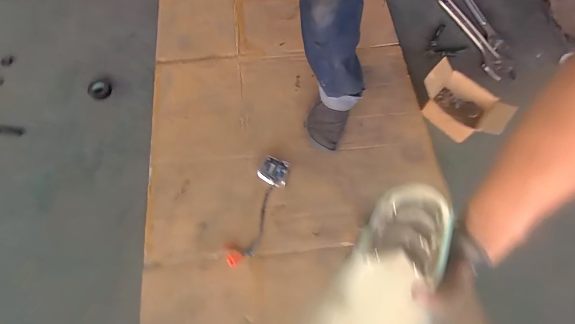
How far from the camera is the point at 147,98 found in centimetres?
96.0

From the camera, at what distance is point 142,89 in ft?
3.129

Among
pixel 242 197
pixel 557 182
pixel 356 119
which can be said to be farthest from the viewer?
pixel 356 119

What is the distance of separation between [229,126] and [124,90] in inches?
14.16

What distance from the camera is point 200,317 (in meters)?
0.656

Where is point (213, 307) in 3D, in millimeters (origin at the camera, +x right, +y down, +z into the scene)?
(-163, 320, 671)

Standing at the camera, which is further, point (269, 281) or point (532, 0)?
point (532, 0)

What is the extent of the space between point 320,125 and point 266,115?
0.159 meters

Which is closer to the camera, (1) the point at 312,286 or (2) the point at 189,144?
(1) the point at 312,286

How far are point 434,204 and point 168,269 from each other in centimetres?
57.1

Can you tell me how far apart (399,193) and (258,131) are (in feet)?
1.590

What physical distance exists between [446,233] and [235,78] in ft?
2.298

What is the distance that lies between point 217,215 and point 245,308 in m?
0.220

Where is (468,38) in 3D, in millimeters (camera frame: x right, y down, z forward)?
(577, -395, 973)

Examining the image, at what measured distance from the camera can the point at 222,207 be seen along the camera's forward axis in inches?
29.76

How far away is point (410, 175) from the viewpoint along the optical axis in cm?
80.3

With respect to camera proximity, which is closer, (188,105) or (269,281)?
(269,281)

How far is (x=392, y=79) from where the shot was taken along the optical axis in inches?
35.03

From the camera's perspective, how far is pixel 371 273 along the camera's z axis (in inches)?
15.95

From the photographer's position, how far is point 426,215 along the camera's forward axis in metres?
0.394

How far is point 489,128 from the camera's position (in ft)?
2.526

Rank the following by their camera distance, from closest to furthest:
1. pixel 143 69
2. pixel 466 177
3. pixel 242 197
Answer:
pixel 242 197 < pixel 143 69 < pixel 466 177

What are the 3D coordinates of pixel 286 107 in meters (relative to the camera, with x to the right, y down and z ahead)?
(-0.002, -0.156, 0.865)
